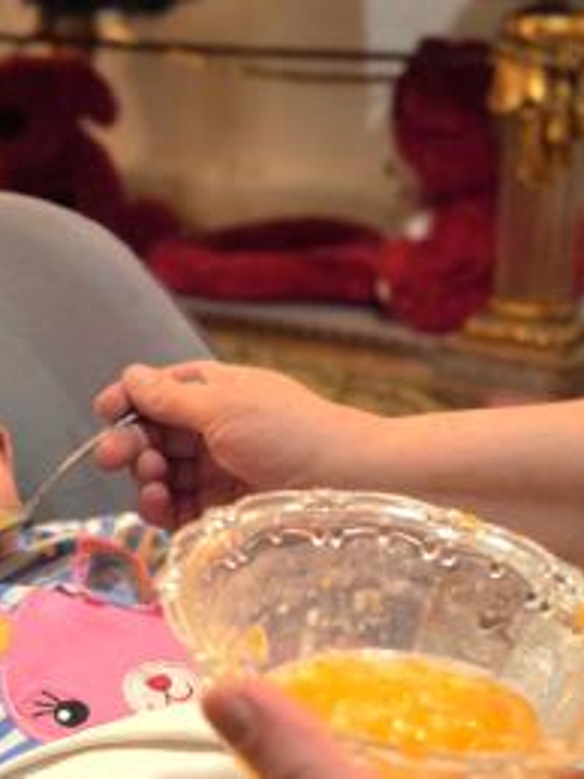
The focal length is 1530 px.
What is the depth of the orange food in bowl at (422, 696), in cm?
58.0
